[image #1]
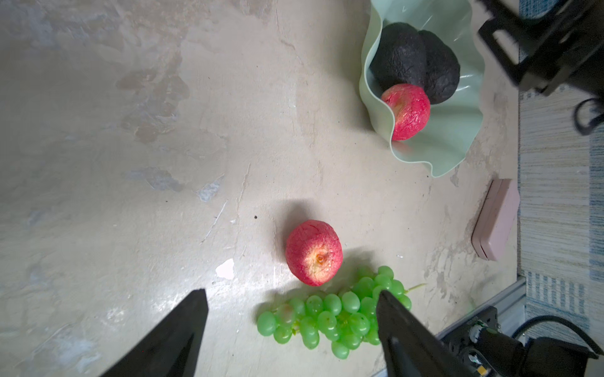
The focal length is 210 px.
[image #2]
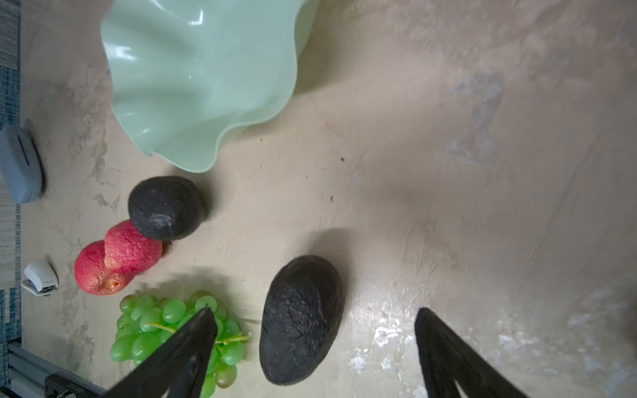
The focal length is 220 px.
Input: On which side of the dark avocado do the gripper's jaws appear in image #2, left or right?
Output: Right.
